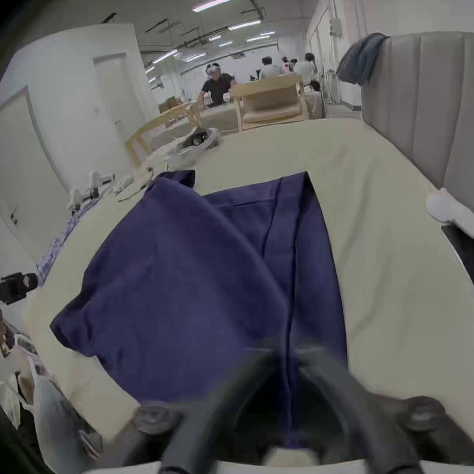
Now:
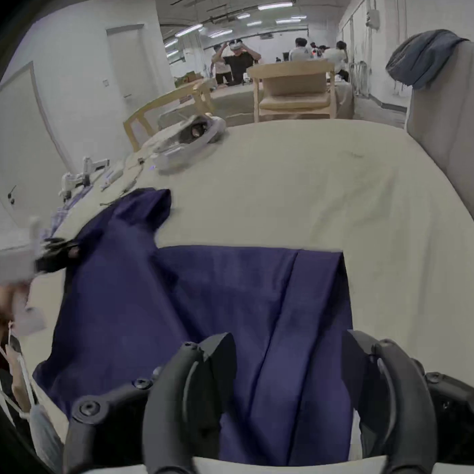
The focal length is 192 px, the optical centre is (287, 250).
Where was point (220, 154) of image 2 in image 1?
[222, 152]
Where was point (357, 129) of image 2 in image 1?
[321, 125]
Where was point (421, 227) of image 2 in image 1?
[363, 167]
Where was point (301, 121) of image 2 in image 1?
[279, 125]
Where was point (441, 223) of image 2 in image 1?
[380, 164]
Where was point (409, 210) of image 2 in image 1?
[355, 161]
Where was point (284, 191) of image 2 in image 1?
[272, 162]
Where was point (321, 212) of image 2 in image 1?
[297, 168]
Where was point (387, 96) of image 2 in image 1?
[357, 99]
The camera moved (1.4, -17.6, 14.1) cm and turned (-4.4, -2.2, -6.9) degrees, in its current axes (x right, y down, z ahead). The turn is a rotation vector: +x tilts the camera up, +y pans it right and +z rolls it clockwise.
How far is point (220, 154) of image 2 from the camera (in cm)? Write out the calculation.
Same point in image 1: (222, 152)
Lens distortion: too large to triangulate
Depth by eye: about 47.5 cm
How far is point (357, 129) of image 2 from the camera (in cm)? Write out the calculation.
Same point in image 1: (321, 125)
Lens distortion: too large to triangulate
Depth by eye: about 52.2 cm
